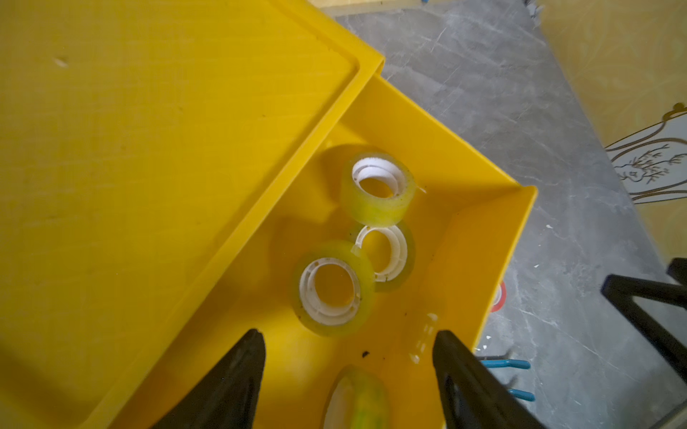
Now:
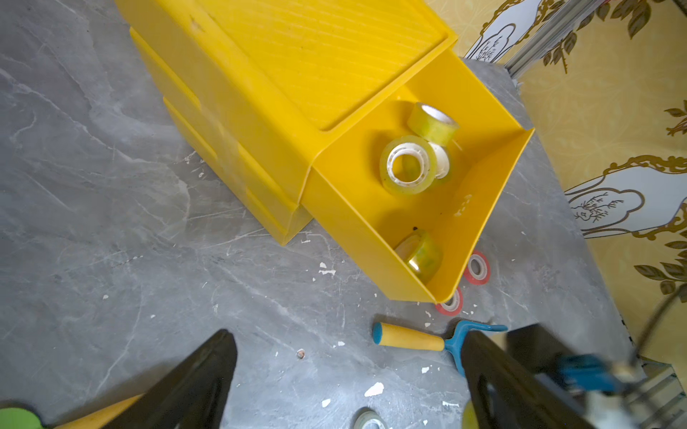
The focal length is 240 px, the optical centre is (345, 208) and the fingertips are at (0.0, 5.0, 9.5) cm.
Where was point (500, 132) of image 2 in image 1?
[482, 185]
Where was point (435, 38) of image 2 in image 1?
[339, 76]
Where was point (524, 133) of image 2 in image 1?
[520, 190]
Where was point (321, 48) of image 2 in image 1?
[95, 198]
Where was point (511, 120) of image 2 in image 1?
[495, 172]
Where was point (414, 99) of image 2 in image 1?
[352, 141]
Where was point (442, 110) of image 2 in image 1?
[390, 156]
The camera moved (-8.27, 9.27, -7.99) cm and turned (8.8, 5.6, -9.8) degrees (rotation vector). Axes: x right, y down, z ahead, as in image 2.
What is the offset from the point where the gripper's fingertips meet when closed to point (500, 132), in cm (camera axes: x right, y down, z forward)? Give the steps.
Match in image 1: (482, 185)
Lens distortion: small
Corrected for the turn = (482, 185) rotated by (-8.8, -5.6, 9.8) degrees = (452, 243)
Shift in y = 243 - 132 = 111 px
Pixels from centre = 243 - 208 = 35 px
Depth = (focal length * move down - pixels from centre * move ahead) / shift = (240 * 9.27 - 35 * (-7.99)) / 111 = (2224.8 - (-279.65)) / 111 = 2504.45 / 111 = 22.6 cm
Right of the camera: about 14.6 cm
Down from the camera: about -6.7 cm
Offset = (right, down, depth) - fingertips = (14.6, -6.7, 22.6) - (0.0, 5.0, 9.5) = (14.6, -11.7, 13.1) cm
If I closed now, would that point be between the fingertips? no
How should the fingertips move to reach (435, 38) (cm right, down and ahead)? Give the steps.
Match in image 1: (339, 76)
Lens distortion: small
Corrected for the turn = (339, 76) rotated by (-8.8, -5.6, 9.8) degrees = (335, 119)
Shift in x = 335 - 435 = -100 px
Pixels from centre = 335 - 345 = -10 px
Depth = (focal length * move right - pixels from centre * move ahead) / shift = (240 * (-8.27) - (-10) * (-7.99)) / (-100) = (-1984.8 - 79.9) / (-100) = -2064.7 / (-100) = 20.6 cm
Right of the camera: about 7.7 cm
Down from the camera: about -13.6 cm
Offset = (right, down, depth) - fingertips = (7.7, -13.6, 20.6) - (0.0, 5.0, 9.5) = (7.7, -18.6, 11.1) cm
If I closed now, would that point be between the fingertips? no
